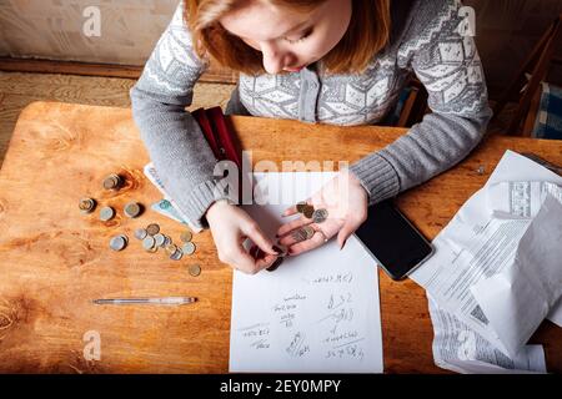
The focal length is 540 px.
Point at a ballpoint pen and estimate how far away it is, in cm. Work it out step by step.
Pixel: (147, 301)
Edges: (93, 301), (196, 299)
Apparent size = sqrt((196 - 93)**2 + (301 - 299)**2) = 103 px
Real size ~ 14.4 cm
Depth = focal length * real size / apparent size = 540 * 14.4 / 103 = 75.5 cm
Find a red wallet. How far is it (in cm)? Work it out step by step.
Pixel: (219, 135)
Edges: (201, 109), (240, 170)
Apparent size = sqrt((240 - 201)**2 + (170 - 109)**2) = 72 px
Real size ~ 11.5 cm
Depth = focal length * real size / apparent size = 540 * 11.5 / 72 = 86.2 cm
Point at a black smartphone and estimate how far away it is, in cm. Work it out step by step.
Pixel: (394, 240)
Edges: (369, 207), (415, 267)
Apparent size = sqrt((415 - 369)**2 + (267 - 207)**2) = 76 px
Real size ~ 11.0 cm
Depth = focal length * real size / apparent size = 540 * 11.0 / 76 = 78.2 cm
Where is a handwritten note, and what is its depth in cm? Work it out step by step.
Pixel: (305, 301)
Edges: (287, 173), (315, 370)
Apparent size = sqrt((315 - 287)**2 + (370 - 173)**2) = 199 px
Real size ~ 27.5 cm
Depth = focal length * real size / apparent size = 540 * 27.5 / 199 = 74.6 cm
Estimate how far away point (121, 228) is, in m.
0.791
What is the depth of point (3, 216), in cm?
79.8
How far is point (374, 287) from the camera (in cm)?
75.5
